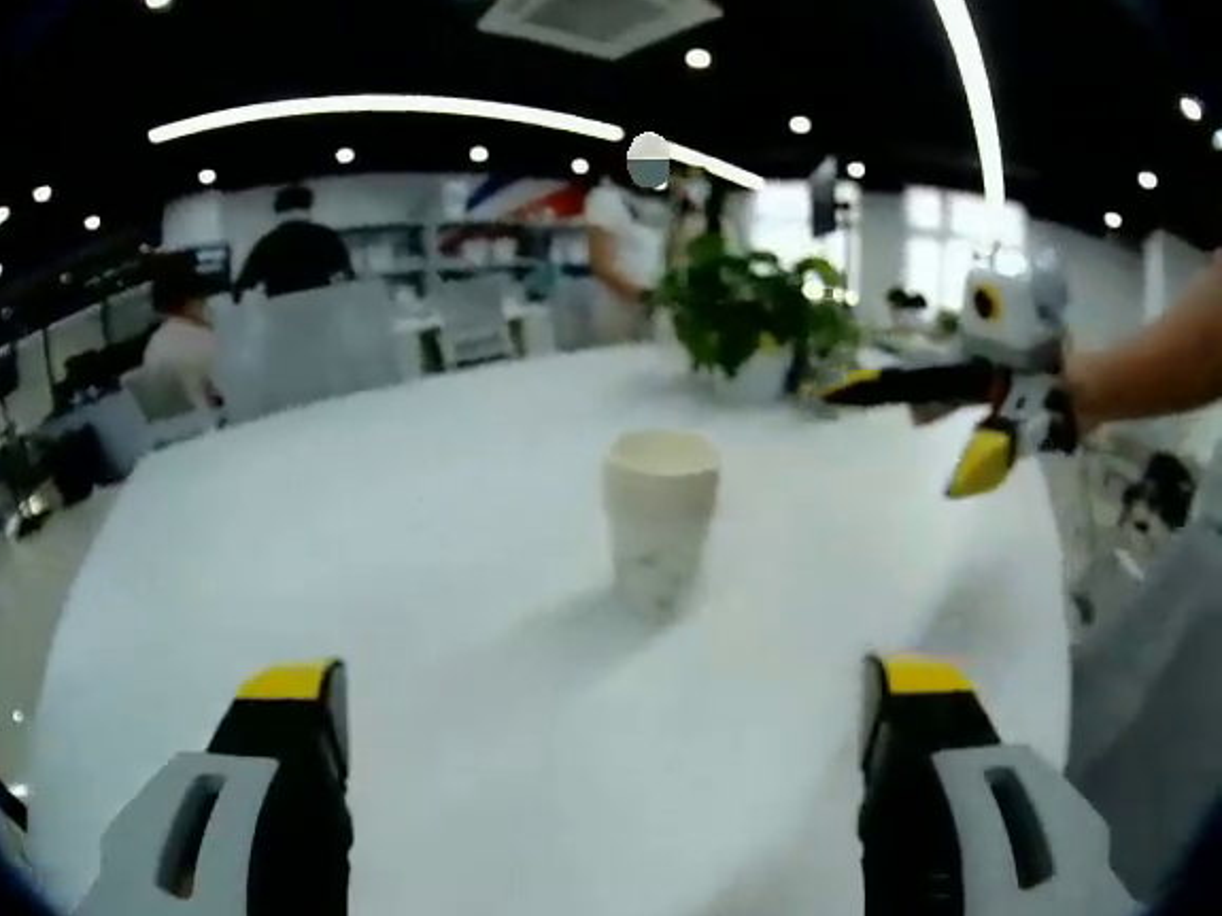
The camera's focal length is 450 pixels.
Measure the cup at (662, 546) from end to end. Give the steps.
Physical span ≈ 12.7 cm
Edge pixels: (662, 430), (662, 621)
Apparent span = 621 - 430 = 191 px
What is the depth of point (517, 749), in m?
0.20
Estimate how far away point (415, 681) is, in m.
0.24
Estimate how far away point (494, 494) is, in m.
0.46
